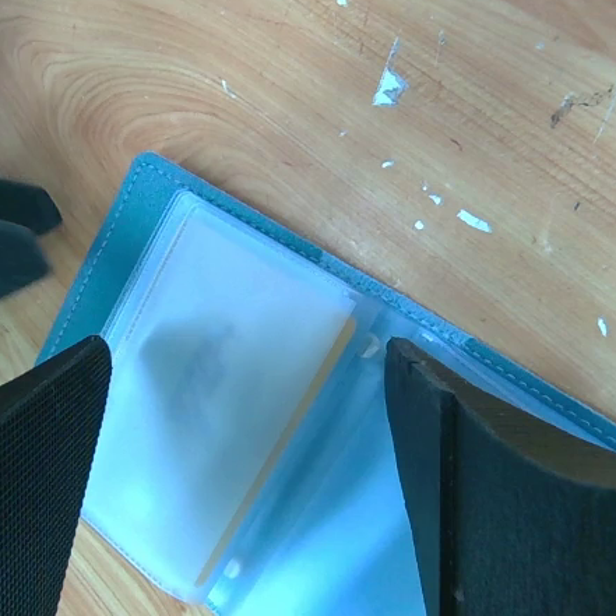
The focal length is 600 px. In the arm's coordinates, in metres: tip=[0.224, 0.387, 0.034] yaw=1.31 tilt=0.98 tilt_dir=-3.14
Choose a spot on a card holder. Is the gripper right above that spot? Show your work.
Card holder: at (245, 500)
Going straight down, the gripper lands at: (251, 355)
Offset right in the image ≈ -0.004 m
Offset up in the image ≈ -0.037 m
Image right, in the arm's axes = (cos(yaw), sin(yaw)) = (cos(1.31), sin(1.31)) = (0.258, 0.966)
Image up, in the arm's axes = (-sin(yaw), cos(yaw)) = (-0.966, 0.258)
Move = offset right * image right + offset up * image up = -0.004 * (0.258, 0.966) + (-0.037) * (-0.966, 0.258) = (0.035, -0.013) m
Goal = tip + move = (0.224, 0.387) + (0.035, -0.013) = (0.259, 0.374) m
Length of the move = sqrt(0.035^2 + (-0.013)^2) = 0.037 m
Lined up (within 0.02 m)? 0.037 >= 0.02, so no
